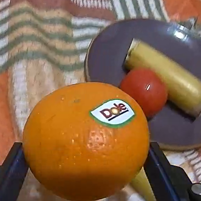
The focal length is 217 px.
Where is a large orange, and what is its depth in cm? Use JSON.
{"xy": [85, 141], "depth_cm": 8.4}
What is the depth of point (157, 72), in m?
0.22
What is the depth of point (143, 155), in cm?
9.4
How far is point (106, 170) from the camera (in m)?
0.08
